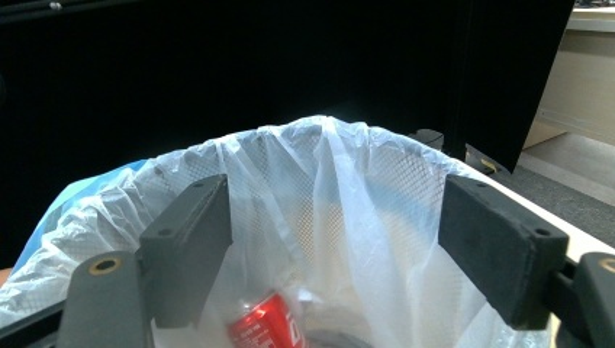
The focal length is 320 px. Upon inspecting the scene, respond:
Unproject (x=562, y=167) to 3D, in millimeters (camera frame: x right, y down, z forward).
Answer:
(1345, -32, 1649)

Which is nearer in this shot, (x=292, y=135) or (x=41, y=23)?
(x=292, y=135)

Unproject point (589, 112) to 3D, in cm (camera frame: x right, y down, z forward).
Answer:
(126.6, -27.4, 140.2)

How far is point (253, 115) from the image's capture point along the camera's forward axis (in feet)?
4.58

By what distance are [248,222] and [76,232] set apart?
0.415 feet

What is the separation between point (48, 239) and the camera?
0.17 metres

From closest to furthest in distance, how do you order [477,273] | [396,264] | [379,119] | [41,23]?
[477,273], [396,264], [41,23], [379,119]

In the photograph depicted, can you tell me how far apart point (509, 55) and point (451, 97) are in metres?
0.37

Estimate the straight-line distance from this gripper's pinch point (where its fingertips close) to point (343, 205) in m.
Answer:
0.13

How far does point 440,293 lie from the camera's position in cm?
19.7

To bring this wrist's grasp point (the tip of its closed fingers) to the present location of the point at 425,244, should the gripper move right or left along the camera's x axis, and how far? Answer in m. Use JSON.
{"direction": "right", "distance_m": 0.069}

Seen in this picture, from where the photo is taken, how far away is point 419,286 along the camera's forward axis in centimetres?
21.3

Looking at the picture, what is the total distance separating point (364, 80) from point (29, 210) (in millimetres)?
1503

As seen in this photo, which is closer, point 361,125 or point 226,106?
point 361,125

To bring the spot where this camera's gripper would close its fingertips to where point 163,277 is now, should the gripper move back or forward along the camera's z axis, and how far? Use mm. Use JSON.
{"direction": "back", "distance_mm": 44}

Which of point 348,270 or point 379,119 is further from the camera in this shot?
point 379,119

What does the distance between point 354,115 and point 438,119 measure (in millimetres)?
583

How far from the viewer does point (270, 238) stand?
283mm

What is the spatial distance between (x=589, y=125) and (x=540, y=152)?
0.39 m

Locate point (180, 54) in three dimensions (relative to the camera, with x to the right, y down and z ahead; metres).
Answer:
(-0.469, -0.442, 1.164)

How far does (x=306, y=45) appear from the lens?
1.35 m

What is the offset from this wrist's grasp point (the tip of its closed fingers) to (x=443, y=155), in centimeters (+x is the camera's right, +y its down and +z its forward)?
(7.1, -1.7, 7.3)

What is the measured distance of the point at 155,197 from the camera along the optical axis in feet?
0.75

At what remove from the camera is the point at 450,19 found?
1554 mm

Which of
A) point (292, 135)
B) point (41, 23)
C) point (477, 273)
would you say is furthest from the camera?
point (41, 23)

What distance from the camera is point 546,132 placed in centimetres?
188.1

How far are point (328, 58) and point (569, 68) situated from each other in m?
1.09
